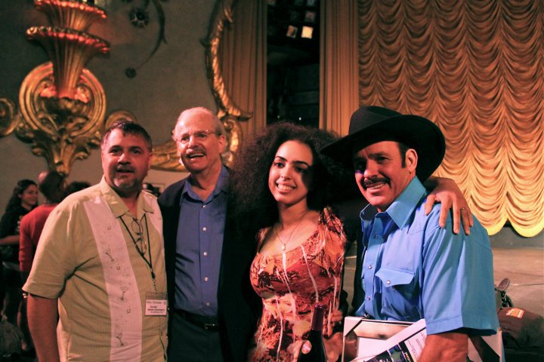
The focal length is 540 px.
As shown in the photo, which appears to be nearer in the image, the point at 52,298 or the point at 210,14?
the point at 52,298

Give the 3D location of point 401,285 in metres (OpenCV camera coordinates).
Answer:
(0.32, 0.26, 1.31)

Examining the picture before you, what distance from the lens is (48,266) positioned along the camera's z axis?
66.8 inches

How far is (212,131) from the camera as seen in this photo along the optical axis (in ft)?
7.42

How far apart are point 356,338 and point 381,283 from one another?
157mm

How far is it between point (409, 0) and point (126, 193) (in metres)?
7.92

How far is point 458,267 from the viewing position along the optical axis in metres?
1.21

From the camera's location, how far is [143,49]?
5727mm

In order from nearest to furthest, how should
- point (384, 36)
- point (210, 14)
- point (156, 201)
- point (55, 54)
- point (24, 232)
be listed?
point (156, 201)
point (24, 232)
point (55, 54)
point (210, 14)
point (384, 36)

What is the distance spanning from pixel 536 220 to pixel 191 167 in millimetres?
7829

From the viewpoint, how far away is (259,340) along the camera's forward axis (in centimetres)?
180

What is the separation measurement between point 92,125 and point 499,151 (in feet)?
20.9

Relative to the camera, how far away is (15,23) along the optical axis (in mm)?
4723

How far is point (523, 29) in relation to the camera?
26.9 ft

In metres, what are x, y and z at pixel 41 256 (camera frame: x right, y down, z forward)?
(-0.73, 0.24, 1.70)

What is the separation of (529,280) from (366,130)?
5.41m

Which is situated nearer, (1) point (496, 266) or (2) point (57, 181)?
(2) point (57, 181)

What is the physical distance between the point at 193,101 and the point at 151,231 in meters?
4.42

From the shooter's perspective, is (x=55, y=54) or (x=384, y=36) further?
(x=384, y=36)

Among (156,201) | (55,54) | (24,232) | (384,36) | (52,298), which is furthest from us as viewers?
(384,36)

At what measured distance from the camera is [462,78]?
8602mm

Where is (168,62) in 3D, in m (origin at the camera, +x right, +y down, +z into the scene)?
(-1.15, -1.32, 5.97)

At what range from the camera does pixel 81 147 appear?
5168 millimetres
